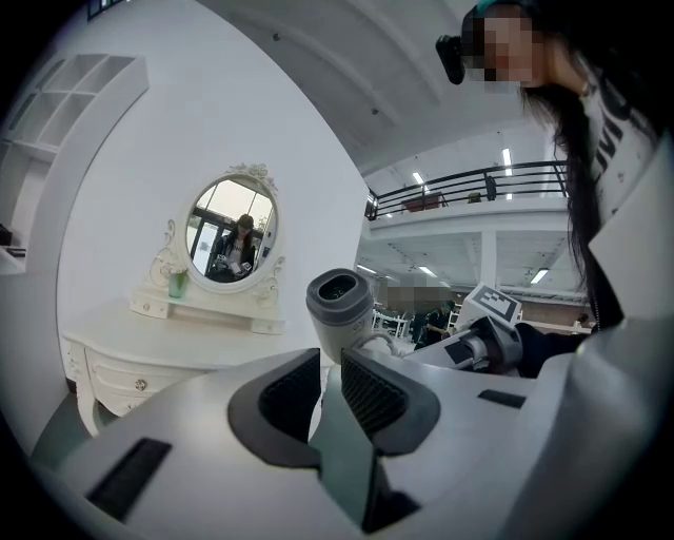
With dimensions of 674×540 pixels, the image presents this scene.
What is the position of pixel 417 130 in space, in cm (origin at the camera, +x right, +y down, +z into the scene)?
(199.1, -333.1, 281.8)

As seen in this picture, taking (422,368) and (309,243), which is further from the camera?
(309,243)

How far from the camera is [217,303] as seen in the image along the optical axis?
24.55 inches

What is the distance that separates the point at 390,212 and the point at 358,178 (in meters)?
2.477

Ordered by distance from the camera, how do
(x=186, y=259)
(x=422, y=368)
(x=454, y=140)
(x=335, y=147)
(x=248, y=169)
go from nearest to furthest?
(x=422, y=368) < (x=186, y=259) < (x=248, y=169) < (x=335, y=147) < (x=454, y=140)

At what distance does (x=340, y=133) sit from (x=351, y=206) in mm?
4111

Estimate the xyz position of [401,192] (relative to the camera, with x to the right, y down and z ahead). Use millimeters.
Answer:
(1571, -1792, 3333)

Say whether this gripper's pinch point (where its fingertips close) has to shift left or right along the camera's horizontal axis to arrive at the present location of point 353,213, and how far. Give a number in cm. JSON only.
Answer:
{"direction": "right", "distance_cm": 13.8}

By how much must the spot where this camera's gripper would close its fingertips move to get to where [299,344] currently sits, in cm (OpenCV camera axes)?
(-22.0, 40.5, 79.6)

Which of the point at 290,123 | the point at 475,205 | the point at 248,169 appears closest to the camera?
the point at 248,169

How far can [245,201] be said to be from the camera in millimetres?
715

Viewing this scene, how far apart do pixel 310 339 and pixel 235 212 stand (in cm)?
84.4

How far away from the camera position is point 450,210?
7.218 feet

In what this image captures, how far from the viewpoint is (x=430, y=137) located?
109.08 inches

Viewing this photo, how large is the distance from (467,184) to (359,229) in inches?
113.66

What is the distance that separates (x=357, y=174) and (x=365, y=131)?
3.680 m

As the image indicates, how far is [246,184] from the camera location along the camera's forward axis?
0.689 m

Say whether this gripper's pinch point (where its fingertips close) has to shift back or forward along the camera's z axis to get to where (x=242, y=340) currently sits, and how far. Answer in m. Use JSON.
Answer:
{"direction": "forward", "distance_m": 0.526}

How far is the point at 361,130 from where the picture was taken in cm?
340.0

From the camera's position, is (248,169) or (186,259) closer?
(186,259)

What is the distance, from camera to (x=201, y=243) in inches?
23.65

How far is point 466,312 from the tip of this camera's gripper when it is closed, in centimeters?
17.0

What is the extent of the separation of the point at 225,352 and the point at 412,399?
783 mm

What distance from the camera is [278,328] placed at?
75.0 centimetres

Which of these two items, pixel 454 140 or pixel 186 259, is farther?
pixel 454 140

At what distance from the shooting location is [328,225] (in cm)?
102.1

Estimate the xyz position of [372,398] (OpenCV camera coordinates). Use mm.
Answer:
(21, 71, 73)
